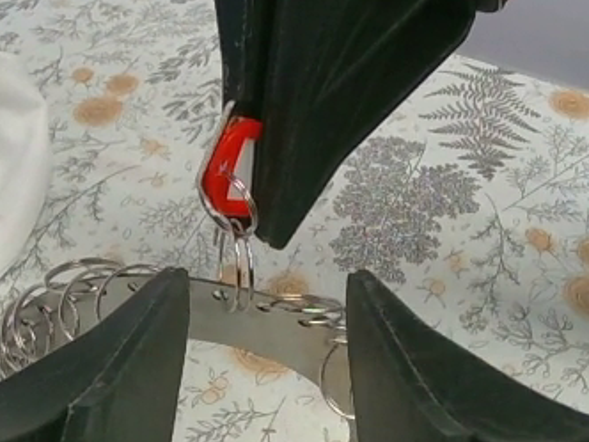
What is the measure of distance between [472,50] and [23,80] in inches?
17.76

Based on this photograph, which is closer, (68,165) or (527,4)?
(68,165)

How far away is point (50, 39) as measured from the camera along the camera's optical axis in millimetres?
640

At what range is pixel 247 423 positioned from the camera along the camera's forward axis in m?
0.39

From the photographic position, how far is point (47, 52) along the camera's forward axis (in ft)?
2.05

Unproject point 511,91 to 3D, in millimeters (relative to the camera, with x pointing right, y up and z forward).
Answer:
(195, 116, 617)

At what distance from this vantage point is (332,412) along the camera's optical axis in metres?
0.40

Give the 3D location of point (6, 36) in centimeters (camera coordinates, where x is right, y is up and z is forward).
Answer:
(-27.3, 17.5, 63.9)

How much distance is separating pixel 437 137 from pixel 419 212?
8.9 cm

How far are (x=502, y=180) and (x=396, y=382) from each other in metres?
0.47

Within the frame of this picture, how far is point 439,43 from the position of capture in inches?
6.96

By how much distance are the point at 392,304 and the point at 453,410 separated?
46 millimetres

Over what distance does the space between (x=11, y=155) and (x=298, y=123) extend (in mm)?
398

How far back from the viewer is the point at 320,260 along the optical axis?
0.47 metres

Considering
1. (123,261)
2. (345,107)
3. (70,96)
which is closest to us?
(345,107)

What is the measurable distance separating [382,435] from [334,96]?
8.2 centimetres

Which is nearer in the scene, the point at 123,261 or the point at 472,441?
the point at 472,441

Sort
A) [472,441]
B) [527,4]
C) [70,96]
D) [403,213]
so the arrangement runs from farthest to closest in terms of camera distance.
[527,4] > [70,96] > [403,213] > [472,441]

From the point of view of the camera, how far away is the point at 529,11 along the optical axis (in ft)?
2.20

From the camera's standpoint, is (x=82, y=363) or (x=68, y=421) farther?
(x=82, y=363)

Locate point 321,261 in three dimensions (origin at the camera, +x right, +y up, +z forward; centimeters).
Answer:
(1.8, -2.7, 47.2)

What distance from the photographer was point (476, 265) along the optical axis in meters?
0.48

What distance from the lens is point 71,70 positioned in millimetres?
608
